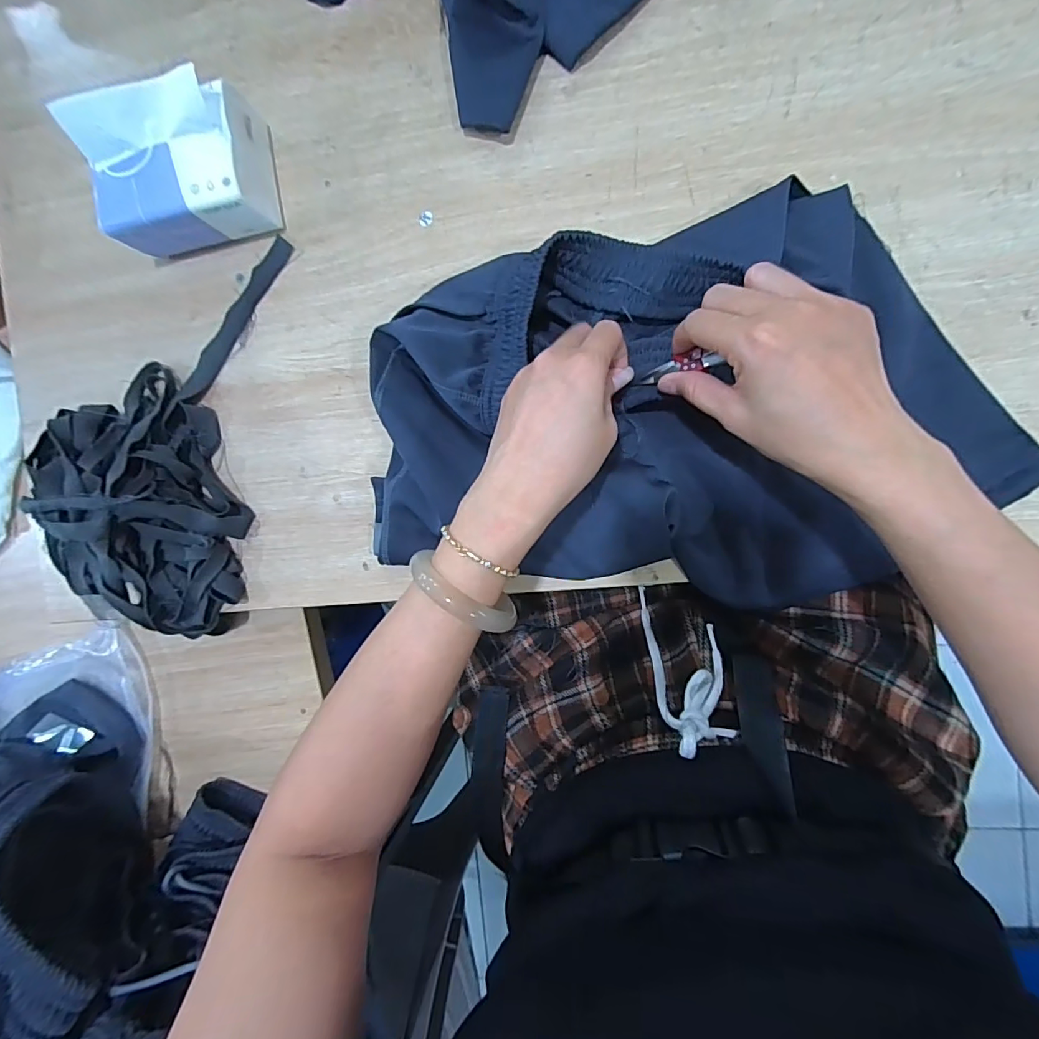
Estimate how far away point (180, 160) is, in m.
0.334
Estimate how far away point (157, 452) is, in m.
0.366
